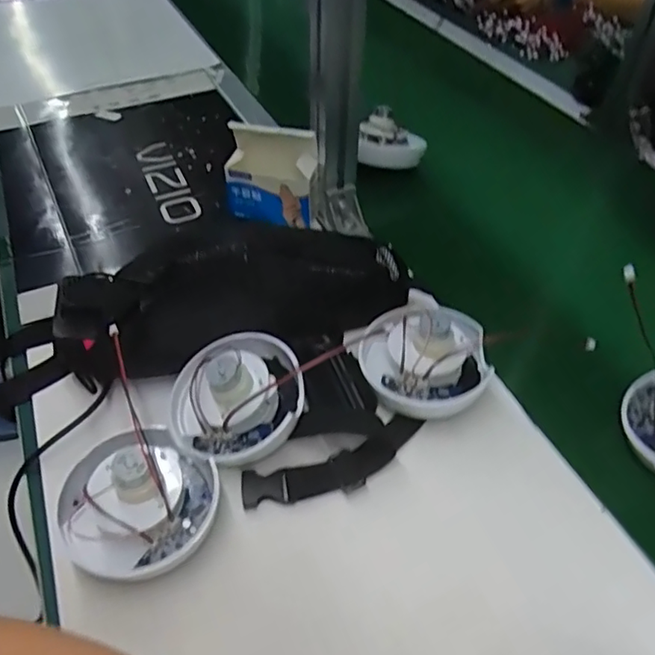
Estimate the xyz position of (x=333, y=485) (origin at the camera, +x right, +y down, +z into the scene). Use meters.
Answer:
(0.004, 0.119, 0.436)

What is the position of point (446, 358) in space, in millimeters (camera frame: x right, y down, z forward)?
(91, 23, 446)

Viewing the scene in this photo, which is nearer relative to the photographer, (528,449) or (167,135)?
(528,449)

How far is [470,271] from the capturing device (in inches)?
42.08

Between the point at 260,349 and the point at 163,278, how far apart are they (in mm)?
118

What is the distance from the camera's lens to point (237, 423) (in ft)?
1.405

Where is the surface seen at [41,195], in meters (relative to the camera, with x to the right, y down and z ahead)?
(-0.342, -0.158, 0.690)

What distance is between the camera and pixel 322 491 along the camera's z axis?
43.5cm

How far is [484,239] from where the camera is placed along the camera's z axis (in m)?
1.035

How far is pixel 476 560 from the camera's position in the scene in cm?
41.9

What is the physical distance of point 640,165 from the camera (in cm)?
76.0

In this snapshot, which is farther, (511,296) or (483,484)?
(511,296)

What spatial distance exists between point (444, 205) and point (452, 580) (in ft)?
2.231

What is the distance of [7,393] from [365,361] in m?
0.305

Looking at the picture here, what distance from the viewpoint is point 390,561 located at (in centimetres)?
41.9

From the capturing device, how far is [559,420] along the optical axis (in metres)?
1.206

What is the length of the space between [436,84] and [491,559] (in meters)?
0.628

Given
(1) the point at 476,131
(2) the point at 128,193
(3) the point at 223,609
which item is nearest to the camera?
(3) the point at 223,609

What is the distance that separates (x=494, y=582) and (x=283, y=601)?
15.0 centimetres

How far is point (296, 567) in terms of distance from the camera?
0.411 m

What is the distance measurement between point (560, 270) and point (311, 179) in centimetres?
65.6

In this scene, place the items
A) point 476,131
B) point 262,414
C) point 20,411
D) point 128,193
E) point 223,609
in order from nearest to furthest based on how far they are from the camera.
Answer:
point 223,609 < point 262,414 < point 20,411 < point 128,193 < point 476,131

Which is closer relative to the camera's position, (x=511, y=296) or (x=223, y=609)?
(x=223, y=609)
